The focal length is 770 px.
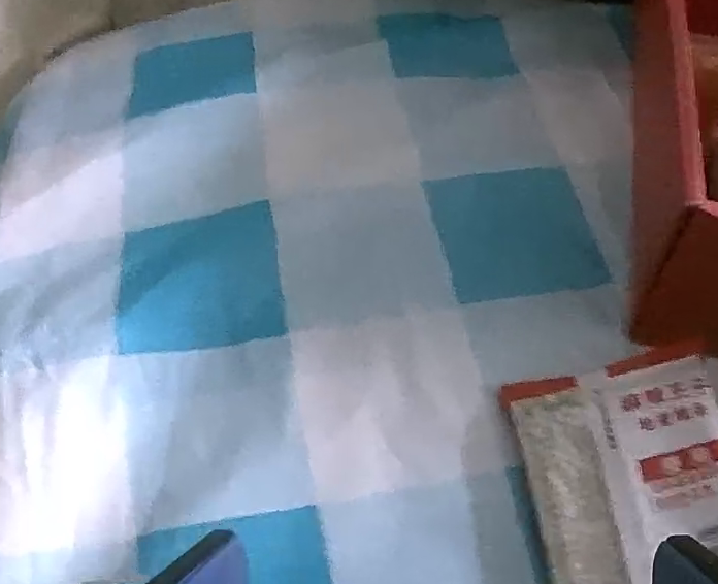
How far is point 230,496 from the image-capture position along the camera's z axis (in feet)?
0.704

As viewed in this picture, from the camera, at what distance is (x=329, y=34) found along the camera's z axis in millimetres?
324

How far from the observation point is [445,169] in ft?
0.918

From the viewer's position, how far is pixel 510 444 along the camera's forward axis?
0.222 meters

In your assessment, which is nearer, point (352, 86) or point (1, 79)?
point (352, 86)

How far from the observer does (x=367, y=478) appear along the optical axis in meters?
0.217

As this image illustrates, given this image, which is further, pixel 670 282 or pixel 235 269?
pixel 235 269

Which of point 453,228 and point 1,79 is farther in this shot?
point 1,79

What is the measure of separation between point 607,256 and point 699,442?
81 millimetres

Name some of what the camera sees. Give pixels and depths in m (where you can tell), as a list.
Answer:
- long red-and-white sachet (650, 518)
- checked cloth (194, 291): 0.252 m

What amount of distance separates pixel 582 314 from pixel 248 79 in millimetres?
166

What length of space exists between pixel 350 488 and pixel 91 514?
7.8cm

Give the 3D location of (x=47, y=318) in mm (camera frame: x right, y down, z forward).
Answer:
(-105, 7, 244)

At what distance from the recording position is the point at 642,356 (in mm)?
228

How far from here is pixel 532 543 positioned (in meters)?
0.205

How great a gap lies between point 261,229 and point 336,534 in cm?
11.0

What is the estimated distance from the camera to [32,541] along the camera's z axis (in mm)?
205

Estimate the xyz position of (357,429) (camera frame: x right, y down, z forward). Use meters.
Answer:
(-0.001, 0.041, 0.225)
